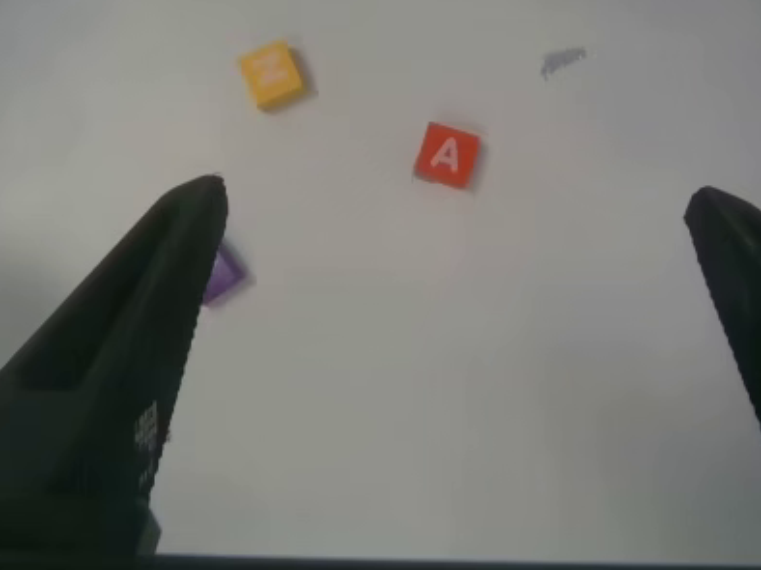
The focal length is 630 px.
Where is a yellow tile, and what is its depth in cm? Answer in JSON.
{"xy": [267, 66], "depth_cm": 34.7}
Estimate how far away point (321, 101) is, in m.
0.362
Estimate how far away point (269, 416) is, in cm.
35.1
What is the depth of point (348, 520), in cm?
34.6
